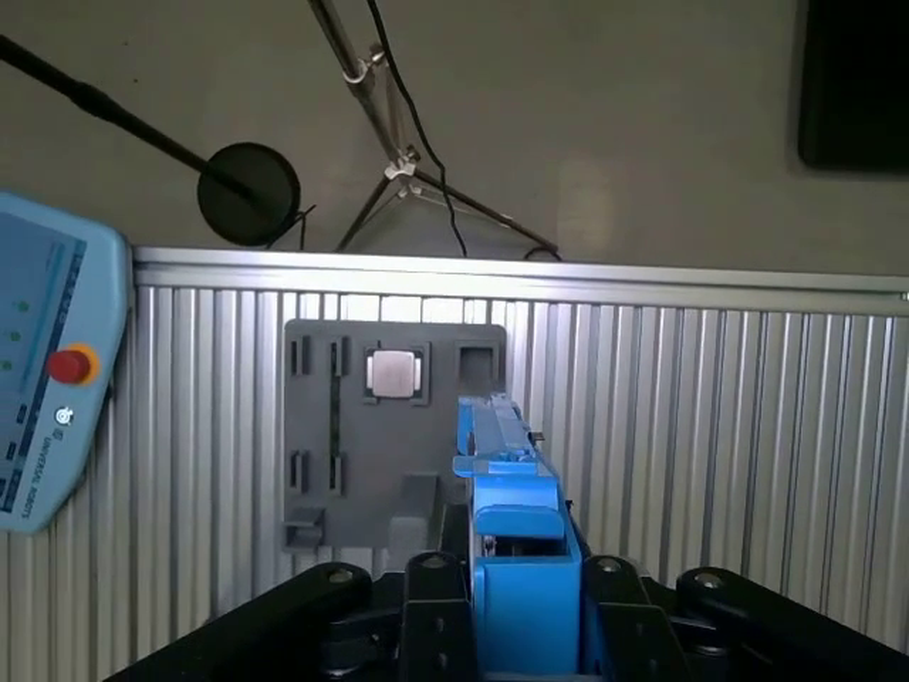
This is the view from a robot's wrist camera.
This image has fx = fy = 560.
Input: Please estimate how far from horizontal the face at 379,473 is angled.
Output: approximately 2 deg
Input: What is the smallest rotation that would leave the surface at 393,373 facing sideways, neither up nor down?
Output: approximately 88 deg
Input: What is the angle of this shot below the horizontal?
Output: approximately 87 deg
